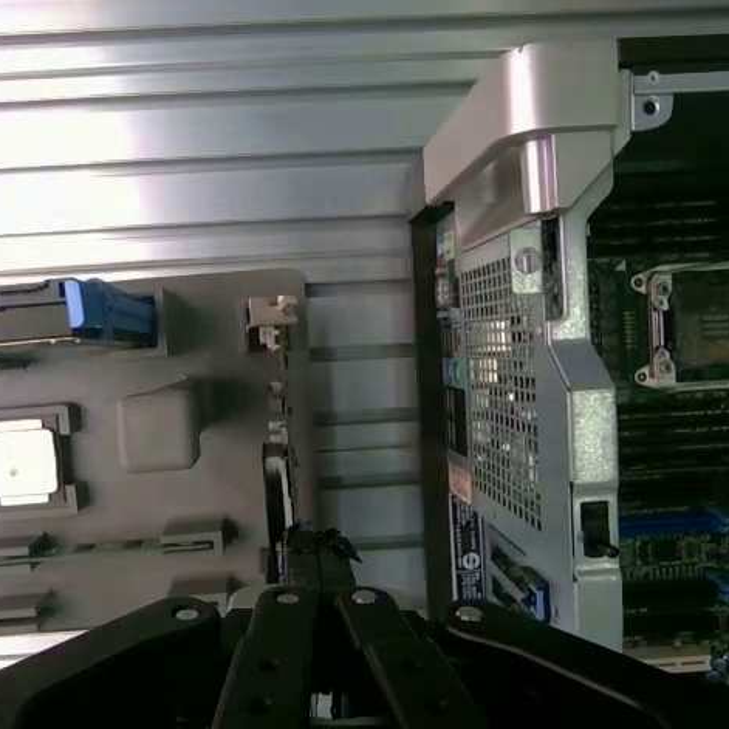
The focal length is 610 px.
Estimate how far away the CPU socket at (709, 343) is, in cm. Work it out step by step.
Actual span ≈ 7.5 cm
Endpoints: (706, 264), (711, 389)
Apparent span = √((711 - 706)² + (389 - 264)²) = 125 px
Distance = focal length × actual span / apparent span = 610 × 7.5 / 125 = 36.6 cm
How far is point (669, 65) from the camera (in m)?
0.206
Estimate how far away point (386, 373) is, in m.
0.377
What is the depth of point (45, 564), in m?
0.368
